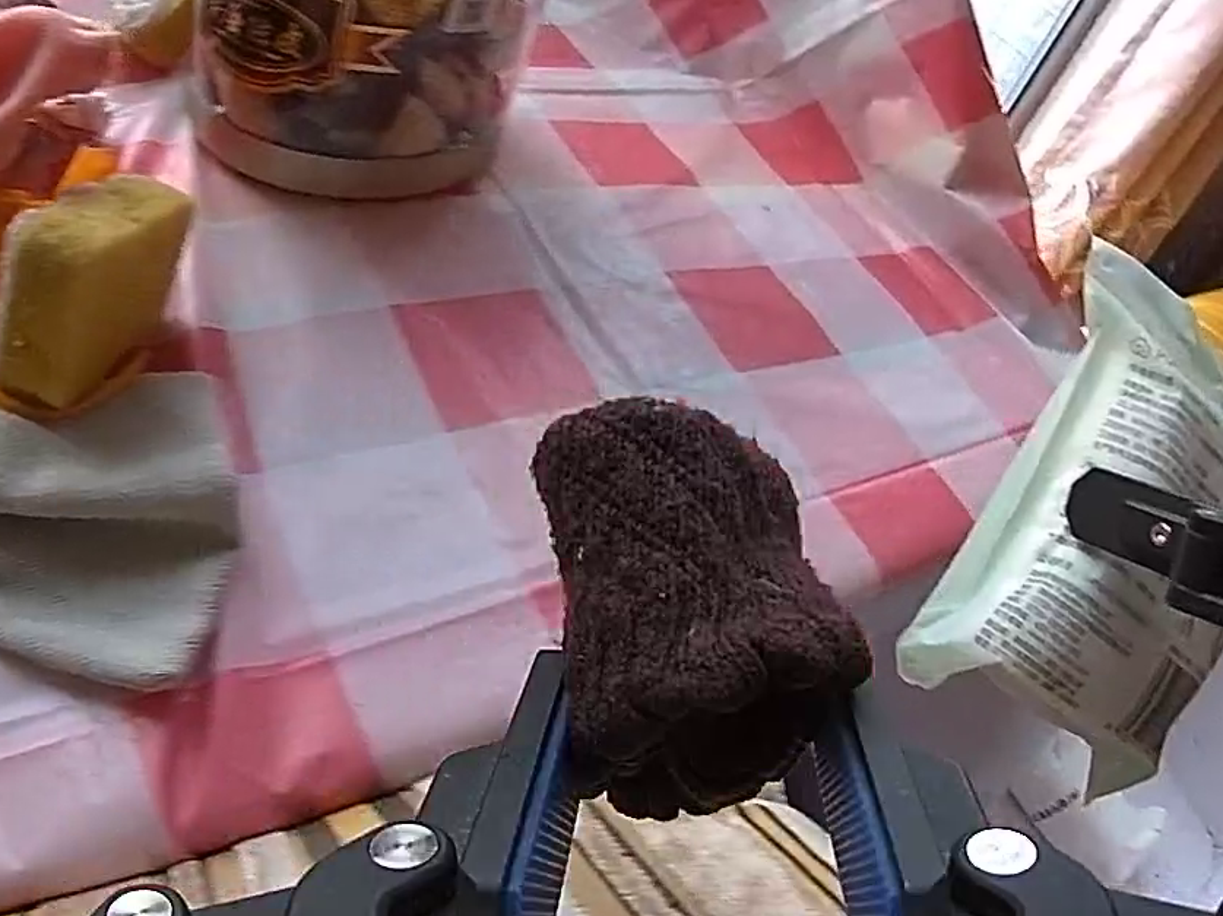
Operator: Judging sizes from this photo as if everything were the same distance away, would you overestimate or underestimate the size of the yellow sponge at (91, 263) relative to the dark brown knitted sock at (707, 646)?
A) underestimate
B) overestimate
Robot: A
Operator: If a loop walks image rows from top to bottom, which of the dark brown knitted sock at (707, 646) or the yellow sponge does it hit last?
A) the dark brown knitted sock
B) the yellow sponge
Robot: A
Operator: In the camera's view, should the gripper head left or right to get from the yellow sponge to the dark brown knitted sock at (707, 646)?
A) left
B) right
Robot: B
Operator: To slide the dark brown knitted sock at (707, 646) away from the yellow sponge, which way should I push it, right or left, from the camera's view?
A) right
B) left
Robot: A
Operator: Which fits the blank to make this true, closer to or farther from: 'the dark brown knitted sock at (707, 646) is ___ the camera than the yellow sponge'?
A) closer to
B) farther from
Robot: A
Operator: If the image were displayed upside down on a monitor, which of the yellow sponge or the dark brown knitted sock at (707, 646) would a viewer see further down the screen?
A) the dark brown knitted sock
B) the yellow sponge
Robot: B
